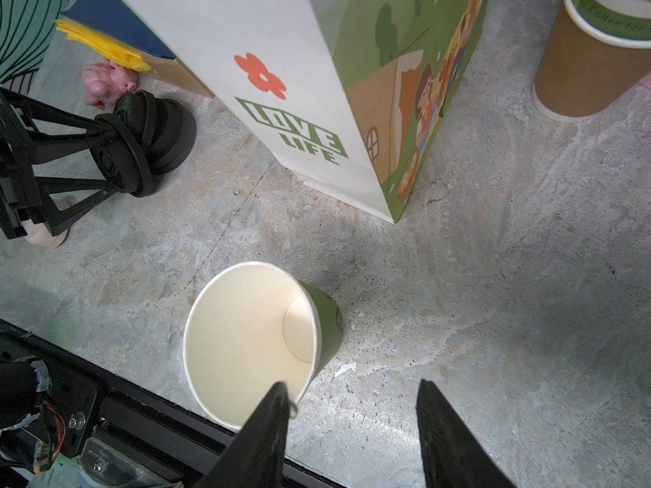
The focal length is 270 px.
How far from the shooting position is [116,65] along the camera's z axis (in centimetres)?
39.0

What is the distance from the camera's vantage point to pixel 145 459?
29.7cm

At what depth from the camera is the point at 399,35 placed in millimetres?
114

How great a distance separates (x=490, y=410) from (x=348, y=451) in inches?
4.80

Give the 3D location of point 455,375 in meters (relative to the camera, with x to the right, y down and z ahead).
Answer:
(0.108, 0.102, 0.219)

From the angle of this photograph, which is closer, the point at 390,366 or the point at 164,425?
the point at 390,366

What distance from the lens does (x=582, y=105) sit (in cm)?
19.8

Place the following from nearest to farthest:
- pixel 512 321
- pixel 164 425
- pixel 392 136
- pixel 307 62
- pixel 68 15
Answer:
pixel 307 62, pixel 392 136, pixel 512 321, pixel 164 425, pixel 68 15

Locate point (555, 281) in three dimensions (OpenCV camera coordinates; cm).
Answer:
(18.8, 2.9, 20.7)

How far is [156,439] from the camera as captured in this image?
299 millimetres

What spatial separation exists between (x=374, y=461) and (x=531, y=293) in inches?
7.26

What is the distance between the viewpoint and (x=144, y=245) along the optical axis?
35.6 cm

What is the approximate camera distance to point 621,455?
0.576ft

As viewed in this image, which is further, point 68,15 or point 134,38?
point 68,15

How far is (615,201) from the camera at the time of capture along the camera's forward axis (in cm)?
20.2

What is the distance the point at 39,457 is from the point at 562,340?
19.77 inches

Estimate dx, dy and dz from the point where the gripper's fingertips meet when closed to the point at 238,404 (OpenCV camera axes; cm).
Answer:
(-6.1, 4.3, 8.0)

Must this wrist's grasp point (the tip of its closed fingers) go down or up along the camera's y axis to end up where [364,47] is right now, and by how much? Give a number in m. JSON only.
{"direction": "up", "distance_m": 0.115}

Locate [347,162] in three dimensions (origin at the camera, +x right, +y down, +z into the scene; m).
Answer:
(0.014, -0.046, 0.166)

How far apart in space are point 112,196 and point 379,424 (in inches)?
16.26

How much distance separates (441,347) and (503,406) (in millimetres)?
59

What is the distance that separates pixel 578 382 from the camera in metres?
0.191

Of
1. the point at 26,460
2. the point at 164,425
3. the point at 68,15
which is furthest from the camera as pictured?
the point at 68,15

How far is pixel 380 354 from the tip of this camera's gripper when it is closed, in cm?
15.9

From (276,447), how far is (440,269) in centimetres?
19.9

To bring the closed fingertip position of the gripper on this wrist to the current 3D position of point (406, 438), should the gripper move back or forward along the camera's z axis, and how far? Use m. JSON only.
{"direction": "back", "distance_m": 0.027}

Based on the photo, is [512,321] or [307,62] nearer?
[307,62]
